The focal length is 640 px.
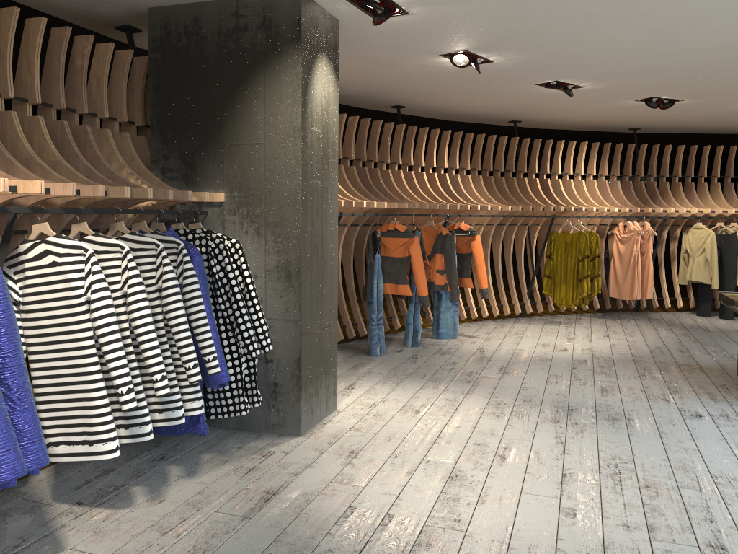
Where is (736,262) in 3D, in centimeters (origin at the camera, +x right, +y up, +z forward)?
(513, 4, 890)

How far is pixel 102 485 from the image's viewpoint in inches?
132

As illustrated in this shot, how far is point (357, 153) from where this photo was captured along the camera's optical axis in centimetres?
730

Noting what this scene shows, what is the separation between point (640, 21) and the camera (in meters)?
4.44

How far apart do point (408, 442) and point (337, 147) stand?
2069 mm

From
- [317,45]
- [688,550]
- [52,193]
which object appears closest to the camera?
[688,550]

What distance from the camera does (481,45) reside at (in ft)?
16.8

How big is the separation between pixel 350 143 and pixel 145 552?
16.9ft

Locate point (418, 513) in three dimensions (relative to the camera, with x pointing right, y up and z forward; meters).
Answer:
(0.24, -1.18, 3.05)

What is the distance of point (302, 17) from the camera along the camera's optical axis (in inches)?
154

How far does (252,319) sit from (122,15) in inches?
91.9

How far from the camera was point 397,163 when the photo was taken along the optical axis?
7.70 m

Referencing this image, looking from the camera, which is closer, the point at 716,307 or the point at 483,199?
the point at 483,199

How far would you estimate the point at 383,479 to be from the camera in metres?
3.44

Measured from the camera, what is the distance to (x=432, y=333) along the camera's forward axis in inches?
305

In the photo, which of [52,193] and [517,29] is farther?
[517,29]

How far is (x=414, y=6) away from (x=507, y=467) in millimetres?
2927

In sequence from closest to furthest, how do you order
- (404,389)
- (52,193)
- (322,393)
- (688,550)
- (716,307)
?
(688,550), (52,193), (322,393), (404,389), (716,307)

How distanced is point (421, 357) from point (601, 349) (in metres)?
2.03

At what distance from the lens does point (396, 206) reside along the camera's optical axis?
6513 millimetres

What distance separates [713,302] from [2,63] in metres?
11.0

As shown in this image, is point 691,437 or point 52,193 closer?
point 52,193

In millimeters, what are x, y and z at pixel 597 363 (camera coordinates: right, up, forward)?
(2224, -951, 6210)
